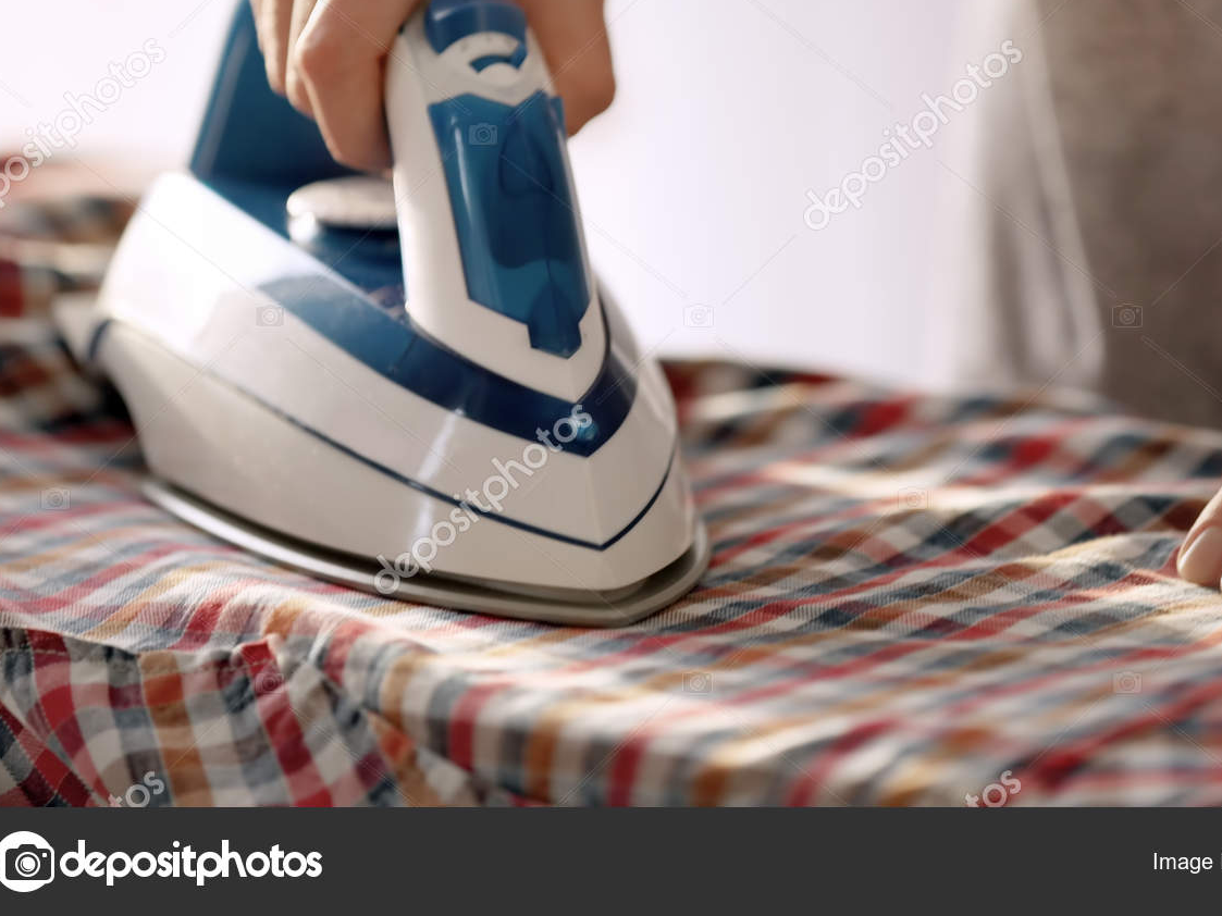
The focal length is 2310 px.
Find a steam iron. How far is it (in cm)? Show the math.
Location: (402, 344)
Edge pixels: (213, 93), (626, 620)
Size in pixels = √((626 − 213)² + (620 − 93)²) = 670 px
Physical size ≈ 17.8 cm
Depth = focal length × physical size ÷ size in pixels = 2310 × 17.8 ÷ 670 = 61.4 cm
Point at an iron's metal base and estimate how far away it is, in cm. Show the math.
Location: (446, 588)
Edge pixels: (144, 493), (692, 588)
Size in pixels = √((692 − 144)² + (588 − 493)²) = 556 px
Physical size ≈ 14.3 cm
Depth = focal length × physical size ÷ size in pixels = 2310 × 14.3 ÷ 556 = 59.4 cm
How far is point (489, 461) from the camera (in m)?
0.595
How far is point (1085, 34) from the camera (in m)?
0.827
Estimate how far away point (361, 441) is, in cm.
61.3
